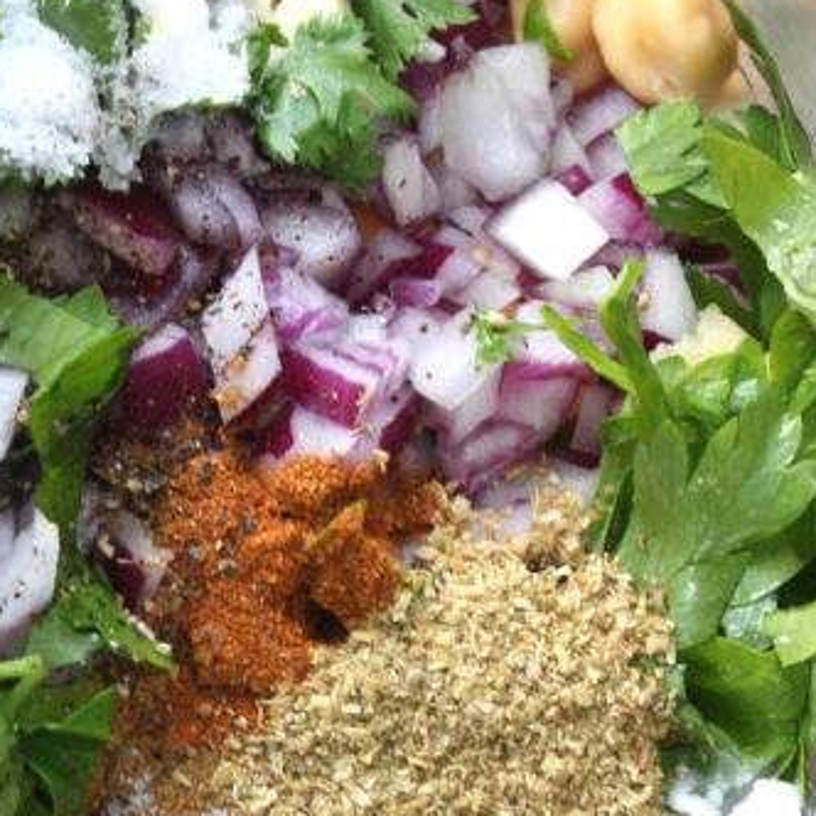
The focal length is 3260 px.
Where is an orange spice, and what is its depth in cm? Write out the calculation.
Pixel: (271, 573)
Opposite edges: (165, 694), (384, 460)
Apparent size = sqrt((384 - 165)^2 + (694 - 460)^2) = 320 px
Real size ≈ 3.7 cm
Depth = focal length * real size / apparent size = 3260 * 3.7 / 320 = 37.7 cm
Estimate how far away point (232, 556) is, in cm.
37.0
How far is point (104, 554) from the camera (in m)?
0.374
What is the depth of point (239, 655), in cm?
37.0
